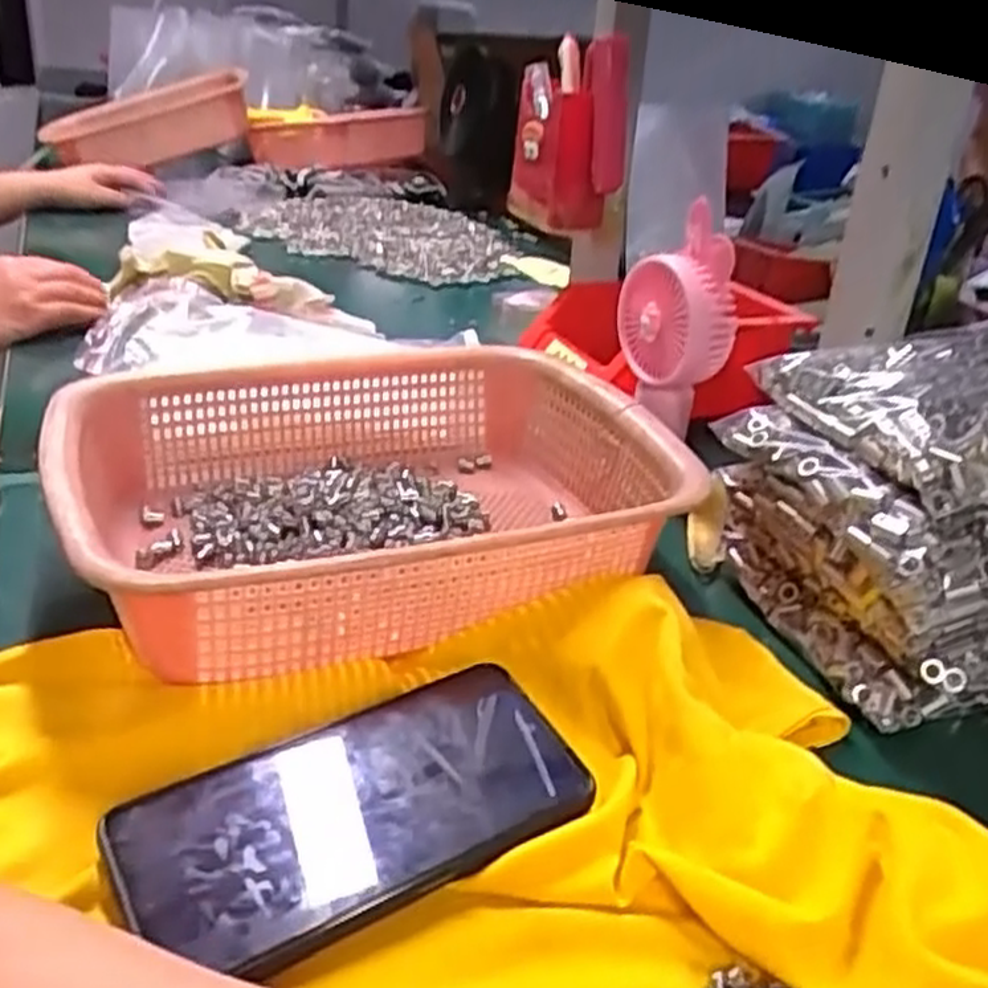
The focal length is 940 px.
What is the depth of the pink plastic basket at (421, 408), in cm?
47.2
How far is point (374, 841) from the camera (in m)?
0.326
